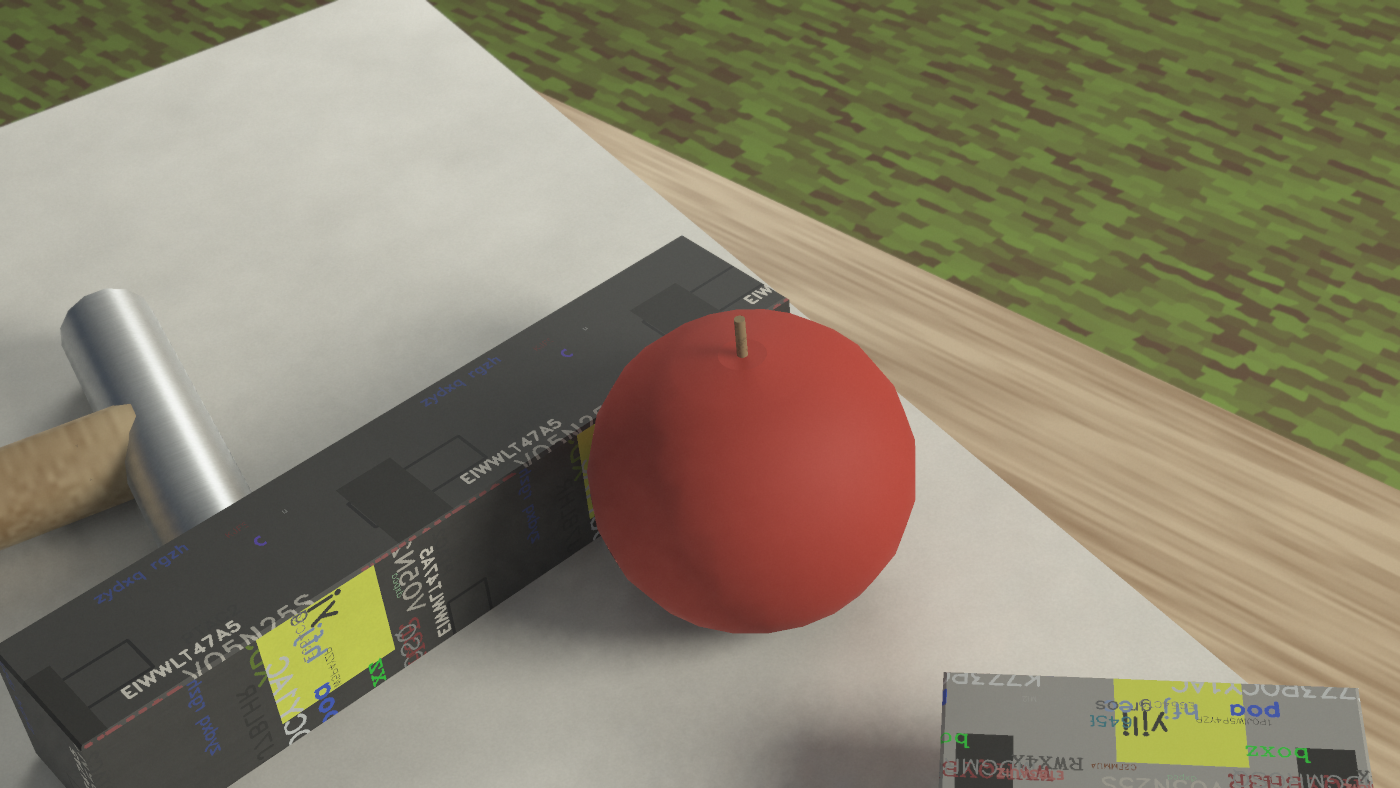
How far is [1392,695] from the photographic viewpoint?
469 mm

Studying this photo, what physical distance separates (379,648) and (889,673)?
120 mm

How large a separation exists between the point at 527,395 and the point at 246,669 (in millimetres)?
100

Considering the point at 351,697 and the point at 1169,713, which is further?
the point at 351,697

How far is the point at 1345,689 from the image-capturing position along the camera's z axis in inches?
17.18

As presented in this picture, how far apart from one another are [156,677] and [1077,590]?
0.216 metres

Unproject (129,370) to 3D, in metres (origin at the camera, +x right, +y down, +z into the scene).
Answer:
(-0.152, -0.006, 0.551)

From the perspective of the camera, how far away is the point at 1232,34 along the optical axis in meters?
1.870

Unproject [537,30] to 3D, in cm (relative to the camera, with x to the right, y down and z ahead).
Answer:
(-15.5, -34.7, 197.1)

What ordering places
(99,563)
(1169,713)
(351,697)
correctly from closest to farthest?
(1169,713) < (351,697) < (99,563)

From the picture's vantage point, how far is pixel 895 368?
56.9 centimetres

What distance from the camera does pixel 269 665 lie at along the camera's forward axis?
46.4cm

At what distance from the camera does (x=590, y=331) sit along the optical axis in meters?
0.530

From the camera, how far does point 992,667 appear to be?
48.4 centimetres

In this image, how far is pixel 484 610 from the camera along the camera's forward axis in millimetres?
508

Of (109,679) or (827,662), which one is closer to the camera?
(109,679)

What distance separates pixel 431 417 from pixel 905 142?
4.305 feet
